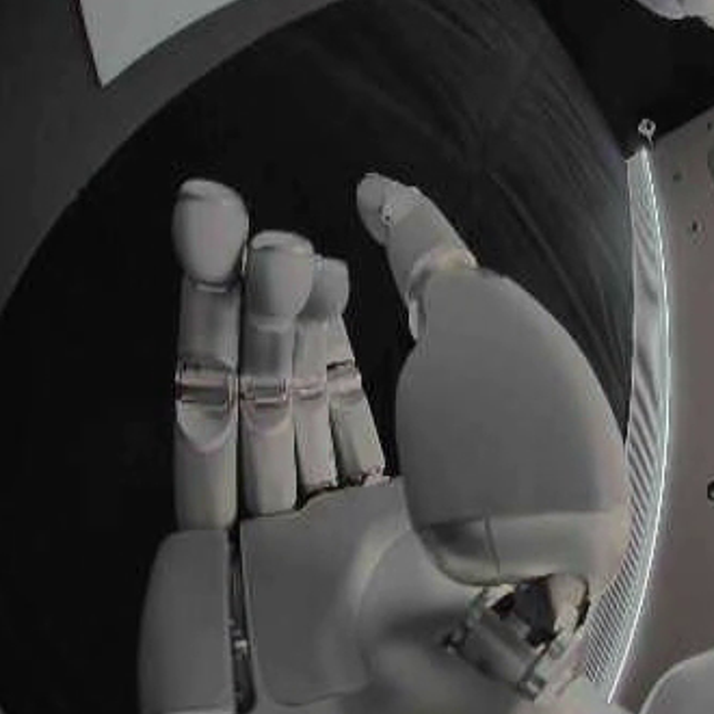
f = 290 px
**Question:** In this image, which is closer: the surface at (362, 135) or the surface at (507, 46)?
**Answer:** The surface at (362, 135) is closer to the camera.

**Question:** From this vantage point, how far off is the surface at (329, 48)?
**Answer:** 695 millimeters or so.

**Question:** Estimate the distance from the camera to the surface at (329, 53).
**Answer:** It's about 694 millimeters away.

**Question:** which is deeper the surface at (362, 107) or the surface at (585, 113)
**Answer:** the surface at (585, 113)

